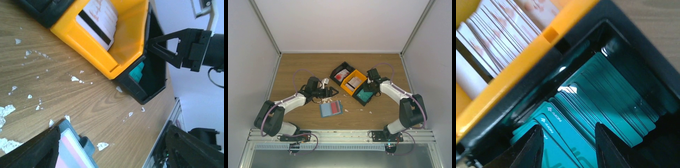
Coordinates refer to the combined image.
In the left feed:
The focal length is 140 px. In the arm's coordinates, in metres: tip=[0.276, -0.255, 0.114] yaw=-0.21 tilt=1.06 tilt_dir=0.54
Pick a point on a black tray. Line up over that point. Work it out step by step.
Black tray: at (138, 92)
Spot straight below the gripper: (40, 126)
Offset right in the image ≈ 0.173 m
Offset up in the image ≈ 0.054 m
Image right, in the arm's axes = (cos(yaw), sin(yaw)) = (cos(-0.21), sin(-0.21)) = (0.978, -0.208)
Image up, in the arm's axes = (-sin(yaw), cos(yaw)) = (0.208, 0.978)
Move = offset right × image right + offset up × image up = 0.173 × (0.978, -0.208) + 0.054 × (0.208, 0.978) = (0.180, 0.017) m
Goal = tip + move = (0.276, -0.255) + (0.180, 0.017) = (0.456, -0.238) m
Length of the move = √(0.180² + 0.017²) = 0.181 m
Lined up before moving (within 0.02 m)? 0.181 ≥ 0.02, so no
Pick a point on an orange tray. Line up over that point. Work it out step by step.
Orange tray: at (91, 49)
Spot straight below the gripper: (40, 126)
Offset right in the image ≈ 0.040 m
Offset up in the image ≈ 0.100 m
Image right, in the arm's axes = (cos(yaw), sin(yaw)) = (cos(-0.21), sin(-0.21)) = (0.978, -0.208)
Image up, in the arm's axes = (-sin(yaw), cos(yaw)) = (0.208, 0.978)
Move = offset right × image right + offset up × image up = 0.040 × (0.978, -0.208) + 0.100 × (0.208, 0.978) = (0.060, 0.089) m
Goal = tip + move = (0.276, -0.255) + (0.060, 0.089) = (0.336, -0.166) m
Length of the move = √(0.060² + 0.089²) = 0.107 m
Lined up before moving (within 0.02 m)? 0.107 ≥ 0.02, so no
